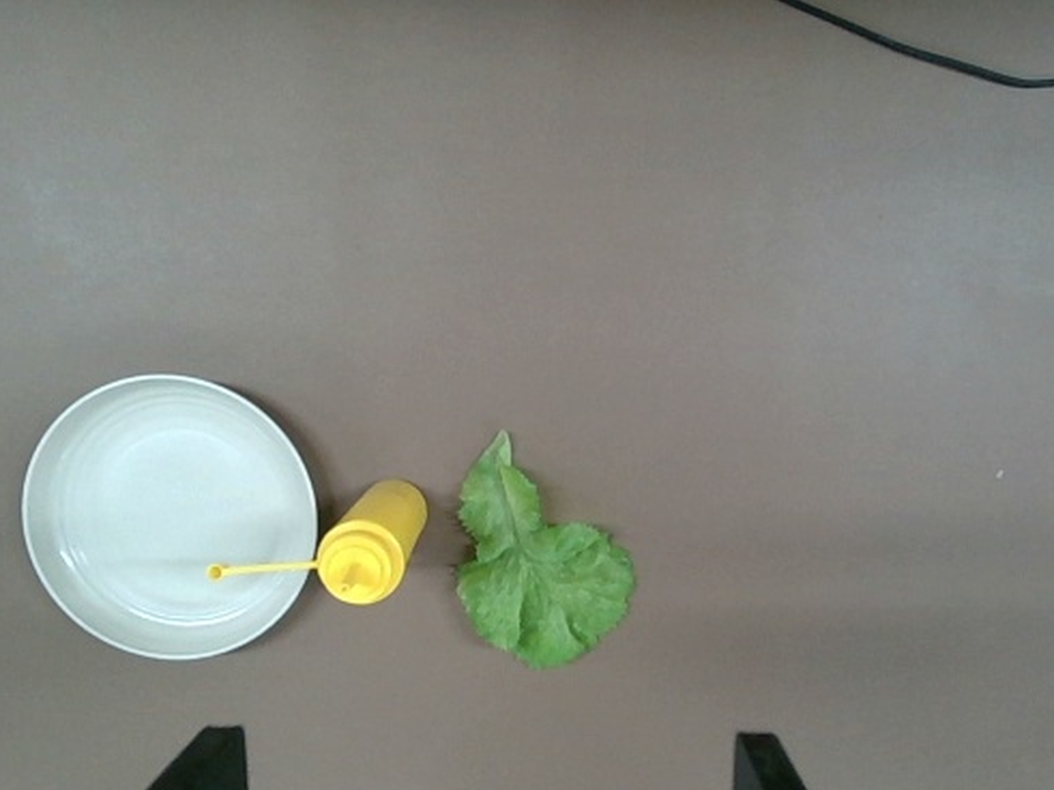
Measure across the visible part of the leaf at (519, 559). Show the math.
Physical size ≈ 14.0 cm
Edges: (461, 503), (599, 638)
Apparent size = sqrt((599 - 461)^2 + (638 - 503)^2) = 193 px
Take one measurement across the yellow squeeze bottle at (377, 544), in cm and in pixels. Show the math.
Physical size ≈ 4.6 cm
Edges: (346, 515), (404, 570)
Apparent size = sqrt((404 - 346)^2 + (570 - 515)^2) = 80 px
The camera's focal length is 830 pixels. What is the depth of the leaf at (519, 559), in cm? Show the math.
Distance from the camera = focal length * physical size / apparent size = 830 * 14.0 / 193 = 60.2 cm
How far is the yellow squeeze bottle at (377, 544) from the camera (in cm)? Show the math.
Distance from the camera = focal length * physical size / apparent size = 830 * 4.6 / 80 = 47.7 cm
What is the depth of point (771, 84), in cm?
56.3
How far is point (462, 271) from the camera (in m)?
0.573
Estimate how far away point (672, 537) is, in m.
0.604
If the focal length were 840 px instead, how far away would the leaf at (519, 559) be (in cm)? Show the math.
Distance from the camera = focal length * physical size / apparent size = 840 * 14.0 / 193 = 60.9 cm
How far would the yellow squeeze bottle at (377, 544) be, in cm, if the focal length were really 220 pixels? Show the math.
Distance from the camera = focal length * physical size / apparent size = 220 * 4.6 / 80 = 12.6 cm
